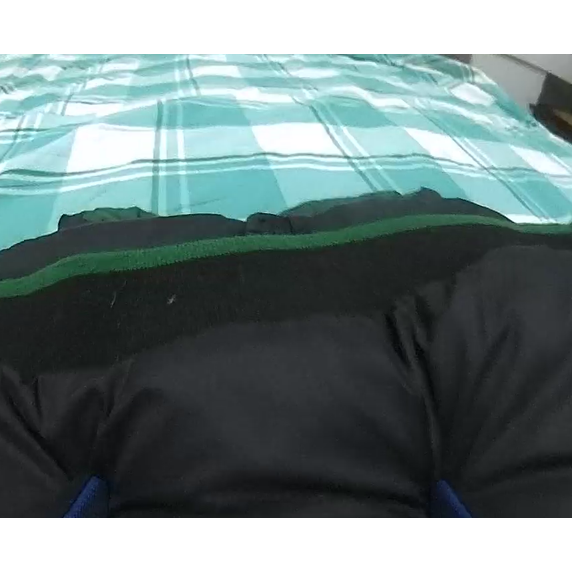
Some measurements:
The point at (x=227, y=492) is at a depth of 97 millimetres.
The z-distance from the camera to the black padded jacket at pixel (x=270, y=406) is 112 millimetres.
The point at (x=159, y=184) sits 301 millimetres from the camera.
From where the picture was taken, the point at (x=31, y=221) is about 254 millimetres away.
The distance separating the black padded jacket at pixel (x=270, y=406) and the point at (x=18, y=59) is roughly 1166 millimetres.
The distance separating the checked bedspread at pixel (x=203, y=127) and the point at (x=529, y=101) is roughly 1729 millimetres.
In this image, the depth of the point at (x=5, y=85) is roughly 602 millimetres.
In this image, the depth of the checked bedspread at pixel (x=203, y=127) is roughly 405 millimetres.
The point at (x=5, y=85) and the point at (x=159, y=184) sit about 635 millimetres from each other.
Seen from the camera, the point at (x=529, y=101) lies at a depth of 1478 millimetres.
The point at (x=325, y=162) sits 368 millimetres from the camera.
